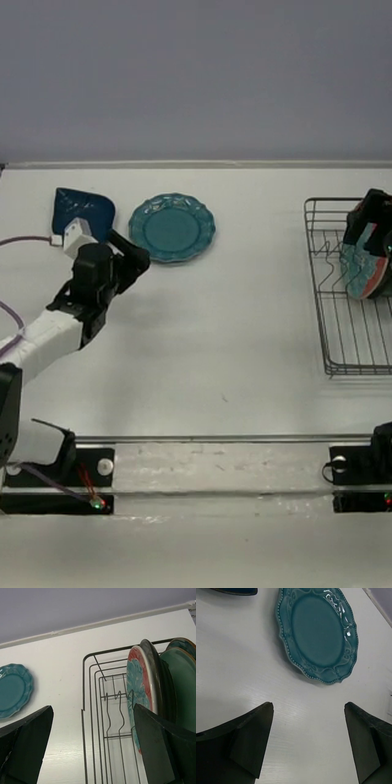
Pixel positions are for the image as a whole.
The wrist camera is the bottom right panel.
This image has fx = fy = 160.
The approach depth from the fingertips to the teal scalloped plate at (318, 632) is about 18.8 cm.
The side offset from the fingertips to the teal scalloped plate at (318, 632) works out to 1.3 cm right.
